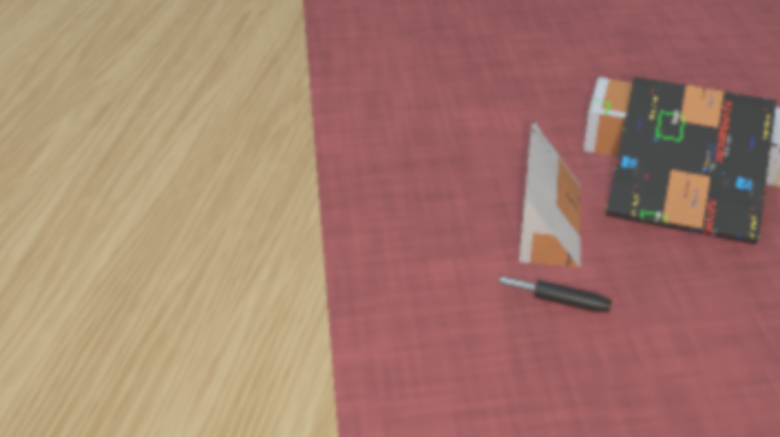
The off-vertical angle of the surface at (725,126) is 63 deg.
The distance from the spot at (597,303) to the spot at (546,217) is 0.048 m.
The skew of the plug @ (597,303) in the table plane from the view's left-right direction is 20 deg.
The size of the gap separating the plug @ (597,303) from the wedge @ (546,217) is 0.017 m.
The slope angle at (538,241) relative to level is 90 deg.
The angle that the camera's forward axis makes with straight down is 48 deg.
